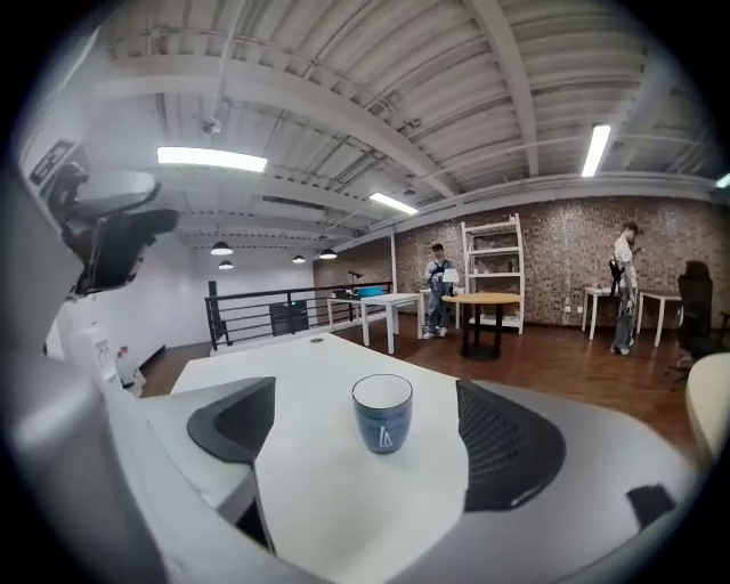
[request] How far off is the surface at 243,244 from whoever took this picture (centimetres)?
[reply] 514.5
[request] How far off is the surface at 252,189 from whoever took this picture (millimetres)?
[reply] 2365
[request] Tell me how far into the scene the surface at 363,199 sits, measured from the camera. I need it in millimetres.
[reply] 3903
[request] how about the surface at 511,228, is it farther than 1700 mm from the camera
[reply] yes
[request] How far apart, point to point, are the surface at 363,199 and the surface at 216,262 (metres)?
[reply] 5.170
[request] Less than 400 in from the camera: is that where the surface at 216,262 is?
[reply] yes
